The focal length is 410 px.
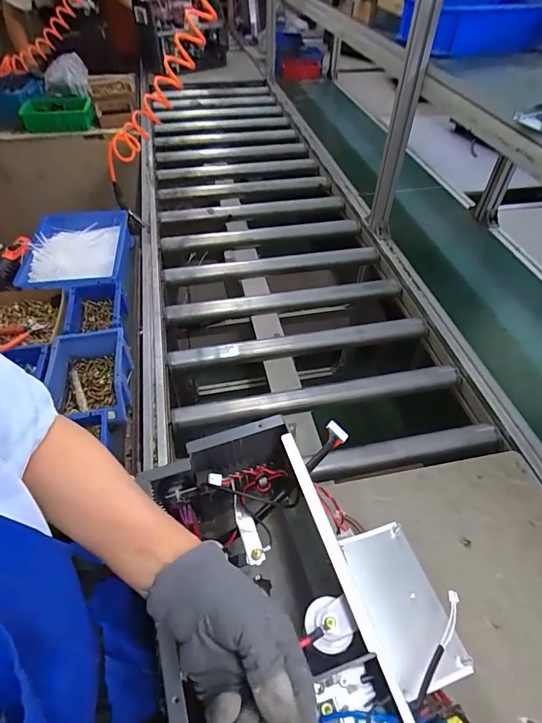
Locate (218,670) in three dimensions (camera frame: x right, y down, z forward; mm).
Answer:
(-38, 224, 297)

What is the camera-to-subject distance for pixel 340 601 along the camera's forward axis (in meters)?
0.40

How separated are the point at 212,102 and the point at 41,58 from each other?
72.7 centimetres

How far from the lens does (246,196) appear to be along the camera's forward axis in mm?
1397

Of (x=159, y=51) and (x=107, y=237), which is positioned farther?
(x=159, y=51)

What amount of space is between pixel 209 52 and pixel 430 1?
1.92m

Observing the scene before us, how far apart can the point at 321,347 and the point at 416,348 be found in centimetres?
65.4

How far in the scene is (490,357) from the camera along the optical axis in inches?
35.16

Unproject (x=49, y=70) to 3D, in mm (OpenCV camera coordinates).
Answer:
(-903, -1182, 1673)

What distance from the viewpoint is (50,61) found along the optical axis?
1719 millimetres

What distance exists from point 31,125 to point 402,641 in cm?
197.3

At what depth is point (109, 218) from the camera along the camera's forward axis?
102.6 centimetres

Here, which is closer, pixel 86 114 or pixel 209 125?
pixel 86 114

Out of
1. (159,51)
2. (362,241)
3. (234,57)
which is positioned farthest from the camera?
(234,57)

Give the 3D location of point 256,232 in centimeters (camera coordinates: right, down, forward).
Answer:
(-4.1, -37.4, 119.1)

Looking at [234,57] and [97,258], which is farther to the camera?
[234,57]

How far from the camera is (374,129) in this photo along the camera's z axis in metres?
1.73

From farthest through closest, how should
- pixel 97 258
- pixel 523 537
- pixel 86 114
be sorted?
pixel 86 114
pixel 97 258
pixel 523 537

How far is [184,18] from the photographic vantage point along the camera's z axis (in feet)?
6.50

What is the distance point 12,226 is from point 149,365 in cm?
128.2

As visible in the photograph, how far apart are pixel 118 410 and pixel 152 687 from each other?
396 mm

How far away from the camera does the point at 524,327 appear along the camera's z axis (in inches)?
46.20

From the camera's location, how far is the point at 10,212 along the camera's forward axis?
5.380 feet
